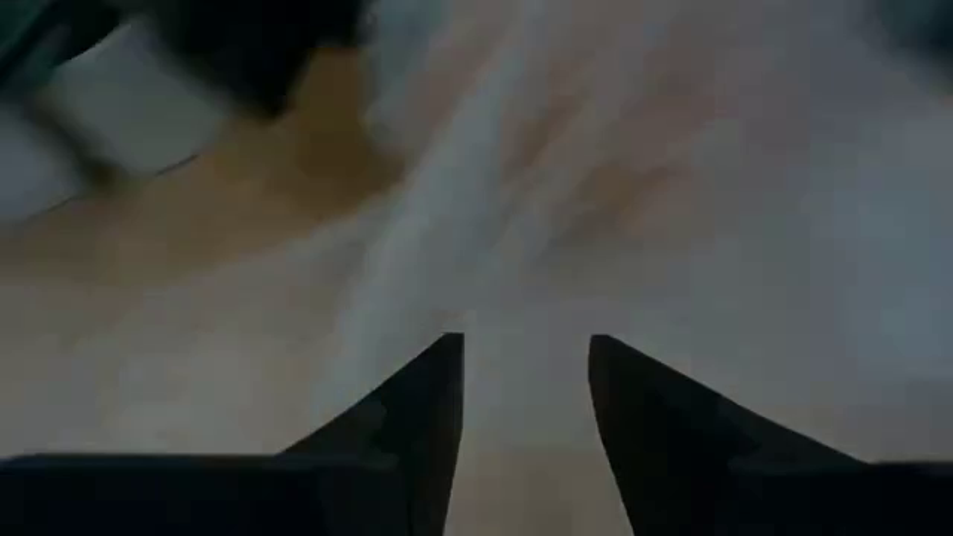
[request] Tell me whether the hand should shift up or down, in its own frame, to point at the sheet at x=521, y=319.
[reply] down
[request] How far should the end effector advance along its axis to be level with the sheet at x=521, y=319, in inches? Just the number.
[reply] 3.0
